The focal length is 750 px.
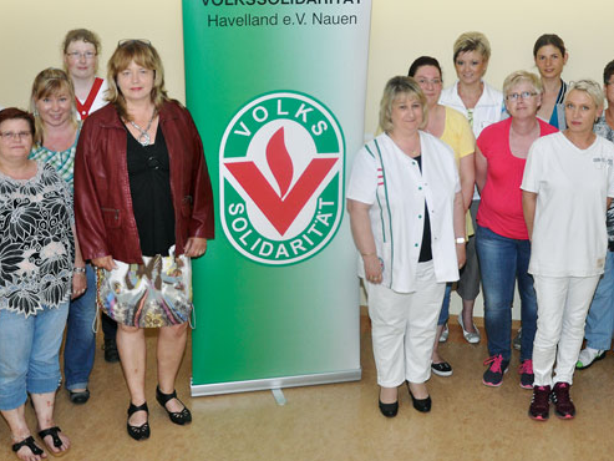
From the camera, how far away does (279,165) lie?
11.0 ft

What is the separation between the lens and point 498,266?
363cm

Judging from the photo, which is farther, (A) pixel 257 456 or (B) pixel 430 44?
(B) pixel 430 44

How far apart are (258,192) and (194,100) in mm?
492

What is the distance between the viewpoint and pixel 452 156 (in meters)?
3.24

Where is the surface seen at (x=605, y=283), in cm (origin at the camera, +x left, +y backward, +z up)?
(-153, -385, -27)

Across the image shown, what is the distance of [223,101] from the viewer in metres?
3.28

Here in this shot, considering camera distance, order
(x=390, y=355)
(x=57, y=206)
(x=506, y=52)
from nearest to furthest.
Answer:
1. (x=57, y=206)
2. (x=390, y=355)
3. (x=506, y=52)

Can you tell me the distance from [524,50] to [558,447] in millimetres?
2246

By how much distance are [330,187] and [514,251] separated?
95 centimetres

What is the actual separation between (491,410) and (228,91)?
1.92 meters

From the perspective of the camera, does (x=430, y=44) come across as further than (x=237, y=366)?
Yes

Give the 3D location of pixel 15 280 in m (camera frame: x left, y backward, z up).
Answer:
(1.09, -2.80, -0.19)

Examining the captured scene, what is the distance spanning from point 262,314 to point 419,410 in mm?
865

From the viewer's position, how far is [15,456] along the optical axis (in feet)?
10.3

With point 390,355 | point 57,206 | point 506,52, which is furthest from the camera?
point 506,52

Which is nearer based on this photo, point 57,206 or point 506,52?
point 57,206

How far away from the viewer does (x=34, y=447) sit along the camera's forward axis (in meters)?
3.07

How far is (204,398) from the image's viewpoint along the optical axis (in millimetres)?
3649

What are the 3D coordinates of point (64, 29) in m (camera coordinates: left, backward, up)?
(1.57, -4.85, 1.30)

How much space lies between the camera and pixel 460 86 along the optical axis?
12.7 feet

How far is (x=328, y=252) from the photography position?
3.57 m

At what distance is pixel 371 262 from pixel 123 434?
1.33 meters
